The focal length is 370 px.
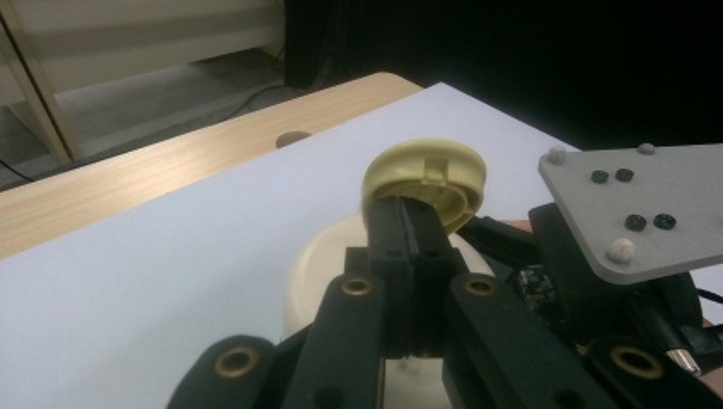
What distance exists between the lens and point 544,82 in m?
0.59

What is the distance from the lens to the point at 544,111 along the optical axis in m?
0.60

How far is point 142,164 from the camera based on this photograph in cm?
35.3

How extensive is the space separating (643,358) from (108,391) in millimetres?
232

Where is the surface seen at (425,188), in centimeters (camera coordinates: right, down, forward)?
(1.8, -0.4, 10.2)

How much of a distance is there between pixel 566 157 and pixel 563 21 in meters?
0.54

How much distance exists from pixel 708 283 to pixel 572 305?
322 millimetres

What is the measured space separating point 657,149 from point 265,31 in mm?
1694

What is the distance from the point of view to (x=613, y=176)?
0.11 meters

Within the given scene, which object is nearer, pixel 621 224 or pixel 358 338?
pixel 358 338

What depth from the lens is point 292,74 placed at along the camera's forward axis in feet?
4.96

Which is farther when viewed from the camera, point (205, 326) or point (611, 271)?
point (205, 326)

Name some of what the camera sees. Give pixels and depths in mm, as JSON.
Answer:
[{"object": "duller yellow lid", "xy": [423, 181], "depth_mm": 98}]

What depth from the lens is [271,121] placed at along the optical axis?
438mm

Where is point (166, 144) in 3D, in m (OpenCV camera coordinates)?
(-0.200, -0.062, 0.380)

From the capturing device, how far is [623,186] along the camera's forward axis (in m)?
0.11

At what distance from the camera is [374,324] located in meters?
0.06

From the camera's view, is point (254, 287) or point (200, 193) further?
point (200, 193)
